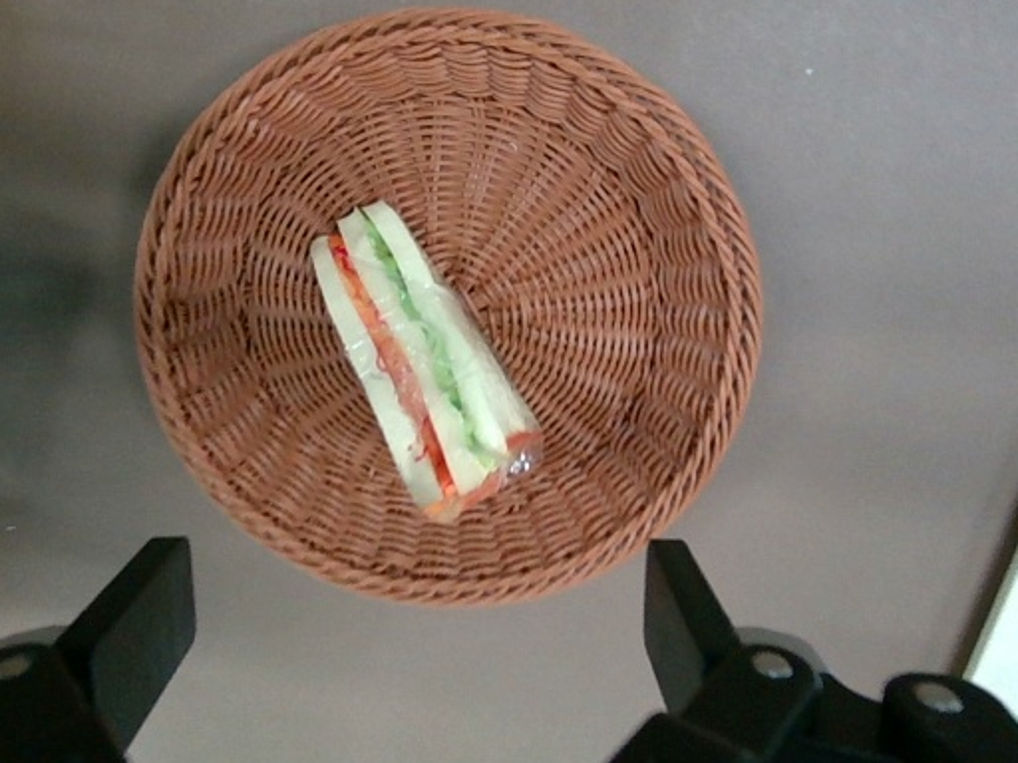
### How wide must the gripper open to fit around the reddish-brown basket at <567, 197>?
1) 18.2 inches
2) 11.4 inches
2

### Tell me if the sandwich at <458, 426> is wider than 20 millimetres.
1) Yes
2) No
1

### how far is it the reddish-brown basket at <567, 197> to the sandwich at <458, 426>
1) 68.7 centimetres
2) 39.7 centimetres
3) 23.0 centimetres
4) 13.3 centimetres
4

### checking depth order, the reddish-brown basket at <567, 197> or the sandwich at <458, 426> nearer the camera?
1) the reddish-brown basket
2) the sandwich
2

